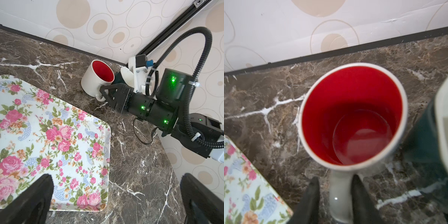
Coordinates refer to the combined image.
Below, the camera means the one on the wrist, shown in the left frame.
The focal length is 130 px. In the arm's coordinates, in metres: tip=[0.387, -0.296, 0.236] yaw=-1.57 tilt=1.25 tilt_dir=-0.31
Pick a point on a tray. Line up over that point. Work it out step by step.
Tray: at (22, 132)
Where the gripper would land: (27, 204)
Offset right in the image ≈ -0.049 m
Offset up in the image ≈ 0.107 m
Image right, in the arm's axes = (cos(yaw), sin(yaw)) = (cos(-1.57), sin(-1.57)) = (0.001, -1.000)
Image up, in the arm's axes = (-sin(yaw), cos(yaw)) = (1.000, 0.001)
Move = offset right · image right + offset up · image up = -0.049 · (0.001, -1.000) + 0.107 · (1.000, 0.001) = (0.107, 0.049) m
Target = tip + move = (0.387, -0.296) + (0.107, 0.049) = (0.494, -0.247) m
Length of the move = √(0.107² + 0.049²) = 0.118 m
Already lined up (within 0.02 m)? 0.118 ≥ 0.02, so no
